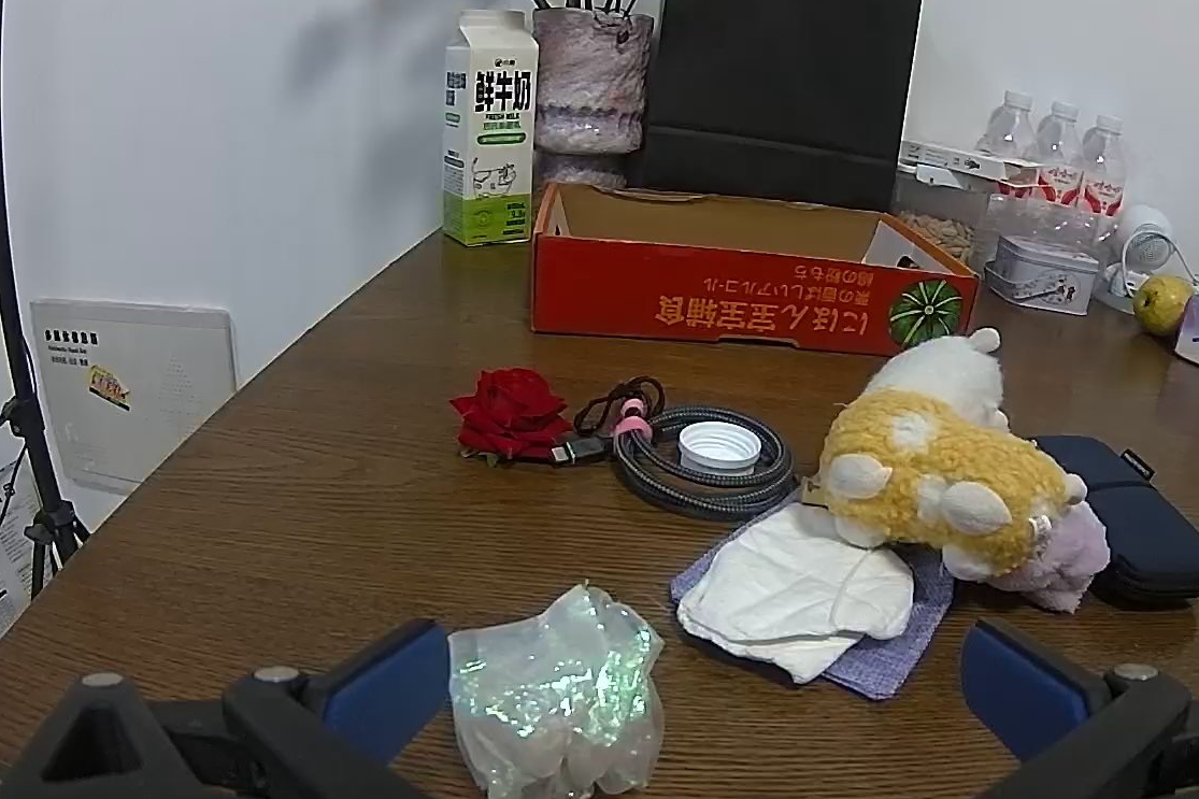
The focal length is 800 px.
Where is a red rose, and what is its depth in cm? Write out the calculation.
Pixel: (510, 416)
Edges: (460, 414), (559, 414)
Apparent size = 559 − 460 = 99 px
Actual size ≈ 4.9 cm
Depth = focal length × actual size ÷ apparent size = 800 × 4.9 ÷ 99 = 39.6 cm
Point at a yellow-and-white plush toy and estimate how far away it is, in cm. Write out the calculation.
Pixel: (923, 460)
Edges: (837, 530), (1008, 432)
Apparent size = √((1008 − 837)² + (530 − 432)²) = 197 px
Actual size ≈ 8.1 cm
Depth = focal length × actual size ÷ apparent size = 800 × 8.1 ÷ 197 = 32.9 cm
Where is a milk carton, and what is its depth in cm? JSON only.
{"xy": [493, 57], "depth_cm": 67.7}
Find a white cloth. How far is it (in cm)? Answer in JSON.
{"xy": [791, 596], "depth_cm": 29.3}
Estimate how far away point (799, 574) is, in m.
0.314
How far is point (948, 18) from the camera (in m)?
0.799
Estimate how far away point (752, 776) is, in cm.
23.6
